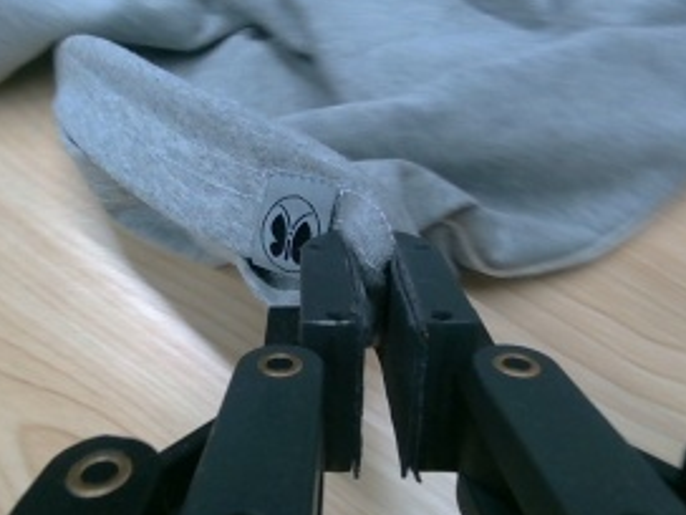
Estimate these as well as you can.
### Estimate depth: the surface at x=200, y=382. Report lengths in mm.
157 mm.

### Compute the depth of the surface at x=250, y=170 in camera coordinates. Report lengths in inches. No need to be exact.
5 in.

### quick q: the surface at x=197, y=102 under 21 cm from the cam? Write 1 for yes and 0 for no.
1

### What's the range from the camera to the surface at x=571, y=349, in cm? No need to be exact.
16 cm.

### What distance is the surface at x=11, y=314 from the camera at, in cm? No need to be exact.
17 cm.

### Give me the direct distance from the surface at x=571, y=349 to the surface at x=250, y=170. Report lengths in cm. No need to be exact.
11 cm.

